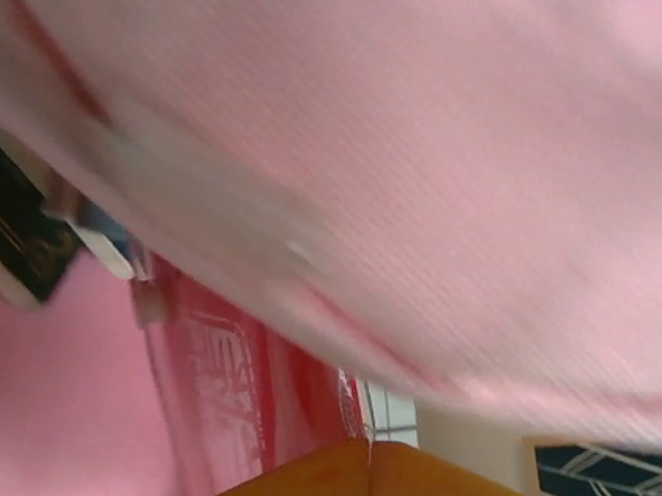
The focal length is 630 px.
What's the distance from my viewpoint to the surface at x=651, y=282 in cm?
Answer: Depth: 6.8 centimetres.
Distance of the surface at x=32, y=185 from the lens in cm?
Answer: Somewhere near 17.1 centimetres.
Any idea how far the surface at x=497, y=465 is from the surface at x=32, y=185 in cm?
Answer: I get 59.2 centimetres.
